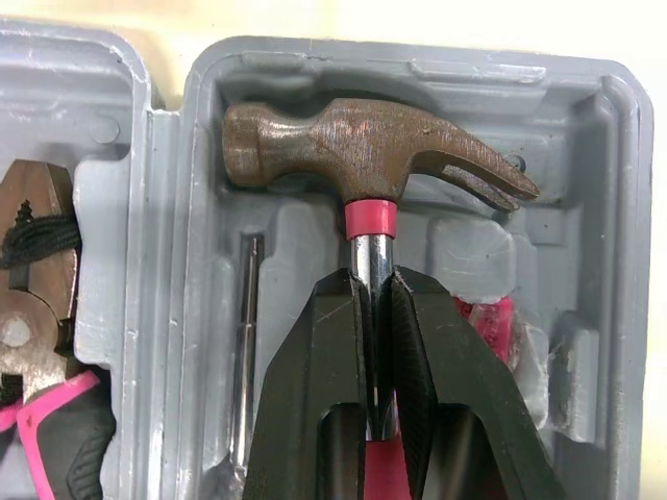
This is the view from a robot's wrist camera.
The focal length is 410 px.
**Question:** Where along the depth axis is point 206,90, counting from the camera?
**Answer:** Depth: 10.5 cm.

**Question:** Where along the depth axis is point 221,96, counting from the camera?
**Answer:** Depth: 10.8 cm.

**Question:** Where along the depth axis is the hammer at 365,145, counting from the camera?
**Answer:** Depth: 9.8 cm.

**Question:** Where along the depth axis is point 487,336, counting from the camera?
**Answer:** Depth: 10.5 cm.

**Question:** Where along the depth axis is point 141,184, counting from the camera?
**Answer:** Depth: 10.6 cm.

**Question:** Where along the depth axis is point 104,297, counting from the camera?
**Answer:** Depth: 10.6 cm.

